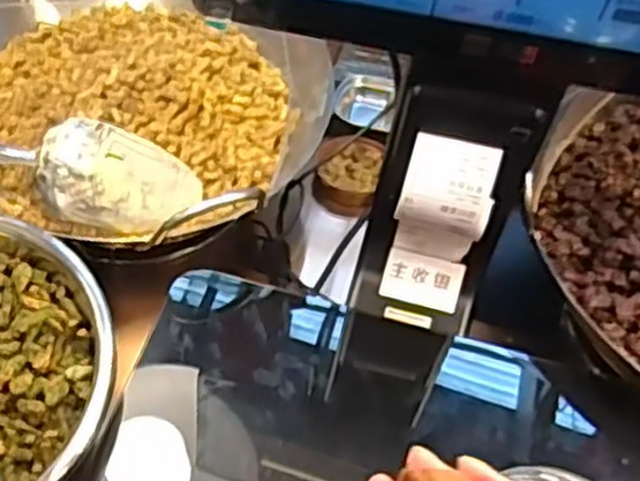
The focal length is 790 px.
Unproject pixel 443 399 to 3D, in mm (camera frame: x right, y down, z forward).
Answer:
(84, 115, 588)

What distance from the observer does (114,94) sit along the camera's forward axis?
694mm

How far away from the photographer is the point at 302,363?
0.59m

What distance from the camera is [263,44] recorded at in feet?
2.61

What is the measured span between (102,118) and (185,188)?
0.10 meters

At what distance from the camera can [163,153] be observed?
27.19 inches

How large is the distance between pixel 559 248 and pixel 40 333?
0.40 meters

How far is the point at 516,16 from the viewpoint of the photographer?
45.0 centimetres

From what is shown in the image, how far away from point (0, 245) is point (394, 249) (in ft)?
1.05

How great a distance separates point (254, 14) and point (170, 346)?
24.6cm

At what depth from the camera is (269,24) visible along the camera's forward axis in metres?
0.49

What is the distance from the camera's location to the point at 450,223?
0.57m

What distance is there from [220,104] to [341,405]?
0.31m

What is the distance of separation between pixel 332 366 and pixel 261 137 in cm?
23.5

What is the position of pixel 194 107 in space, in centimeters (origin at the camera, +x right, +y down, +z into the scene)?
(-11.7, -12.0, 71.9)

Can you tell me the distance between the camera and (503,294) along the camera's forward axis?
74.8cm

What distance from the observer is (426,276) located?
0.65m

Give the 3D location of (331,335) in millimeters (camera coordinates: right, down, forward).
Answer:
(6, 72, 607)
